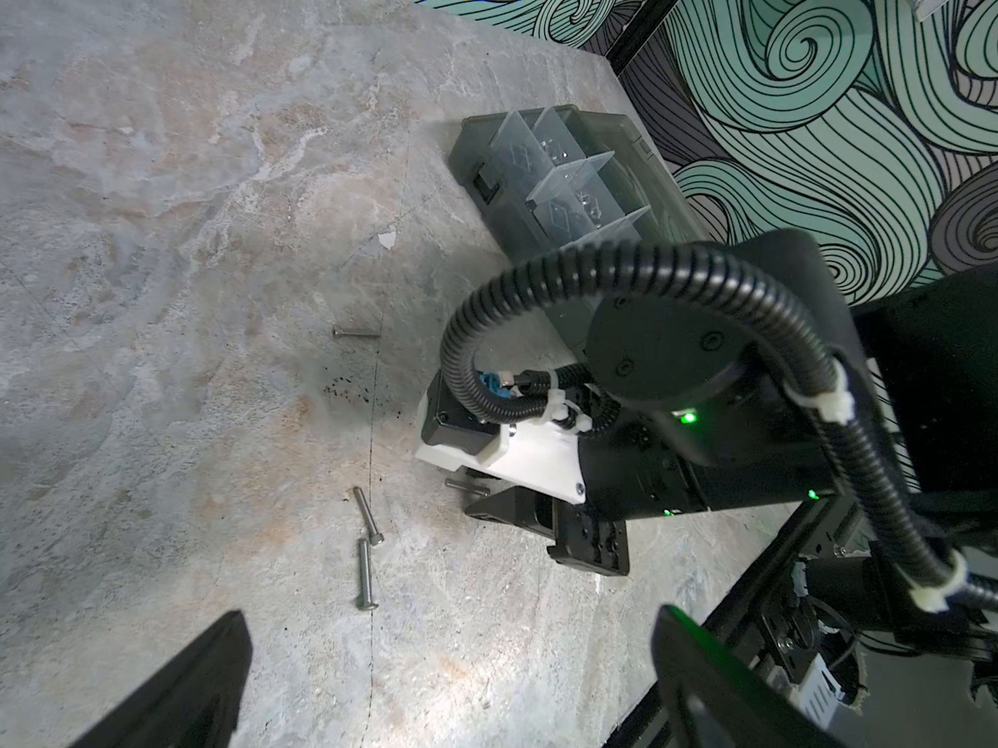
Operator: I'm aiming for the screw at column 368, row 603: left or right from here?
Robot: left
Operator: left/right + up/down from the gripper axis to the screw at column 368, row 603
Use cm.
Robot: 5.1 cm to the left, 13.5 cm down
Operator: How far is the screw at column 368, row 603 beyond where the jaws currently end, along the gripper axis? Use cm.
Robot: 10.6 cm
